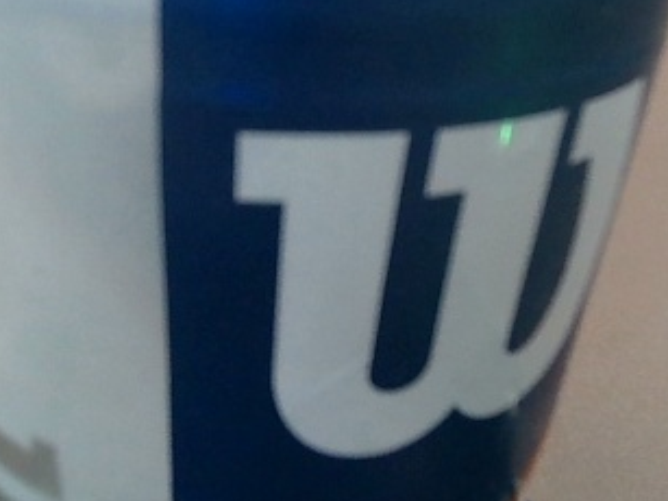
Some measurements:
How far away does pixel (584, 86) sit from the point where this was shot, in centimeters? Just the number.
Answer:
6.6
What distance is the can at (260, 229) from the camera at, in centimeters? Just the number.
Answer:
6.1
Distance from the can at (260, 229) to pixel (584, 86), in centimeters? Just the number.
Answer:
2.8
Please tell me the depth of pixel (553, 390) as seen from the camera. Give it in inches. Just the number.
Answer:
3.8
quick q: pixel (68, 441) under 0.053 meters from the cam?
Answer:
No
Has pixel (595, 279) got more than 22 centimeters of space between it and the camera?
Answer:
Yes
